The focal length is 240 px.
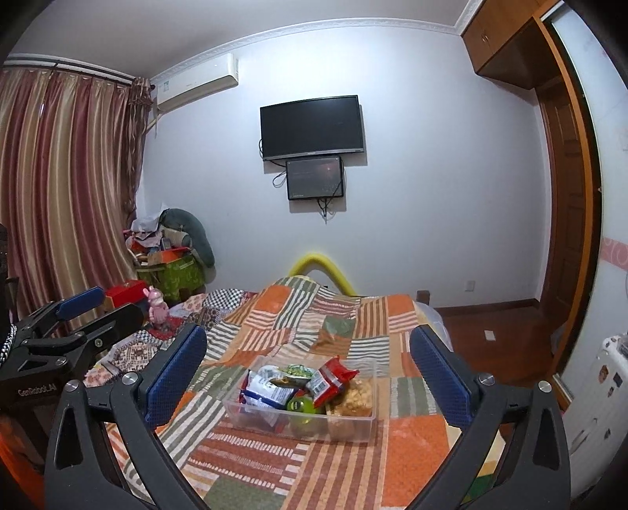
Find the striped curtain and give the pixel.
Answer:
[66, 188]

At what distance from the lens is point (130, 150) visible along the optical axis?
161.0 centimetres

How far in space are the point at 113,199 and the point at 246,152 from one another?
1212mm

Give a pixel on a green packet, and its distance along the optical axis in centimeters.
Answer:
(296,370), 42.6 centimeters

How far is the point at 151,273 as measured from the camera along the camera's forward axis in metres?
1.577

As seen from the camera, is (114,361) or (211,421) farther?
(114,361)

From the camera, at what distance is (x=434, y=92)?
1.300 metres

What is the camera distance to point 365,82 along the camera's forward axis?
54.69 inches

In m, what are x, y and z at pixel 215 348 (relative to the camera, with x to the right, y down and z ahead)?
(-0.306, 0.295, 0.737)

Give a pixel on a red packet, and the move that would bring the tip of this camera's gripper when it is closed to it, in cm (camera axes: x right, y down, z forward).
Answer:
(331, 379), offset (3.8, 15.0, 21.8)

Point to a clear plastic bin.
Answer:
(353,426)

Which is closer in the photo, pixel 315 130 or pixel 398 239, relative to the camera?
pixel 315 130

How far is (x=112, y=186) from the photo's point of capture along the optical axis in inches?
59.15

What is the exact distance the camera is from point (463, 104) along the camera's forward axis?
127.1cm

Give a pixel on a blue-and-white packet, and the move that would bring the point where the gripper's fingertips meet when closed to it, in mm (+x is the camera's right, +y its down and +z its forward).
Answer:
[263, 392], offset (-75, 187, 235)

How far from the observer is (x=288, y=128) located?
4.995 ft

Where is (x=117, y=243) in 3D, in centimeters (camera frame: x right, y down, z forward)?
(-150.3, -13.9, 149.8)

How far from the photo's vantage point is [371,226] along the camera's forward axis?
1.669 m

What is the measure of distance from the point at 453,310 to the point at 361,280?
0.825 meters

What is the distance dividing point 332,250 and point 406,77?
4.857 ft

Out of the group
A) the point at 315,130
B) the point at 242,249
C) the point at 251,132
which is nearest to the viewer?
the point at 315,130

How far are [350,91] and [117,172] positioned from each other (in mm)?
2043

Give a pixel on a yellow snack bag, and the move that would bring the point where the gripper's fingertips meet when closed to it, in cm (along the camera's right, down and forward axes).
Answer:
(356, 396), offset (7.4, 17.0, 19.4)
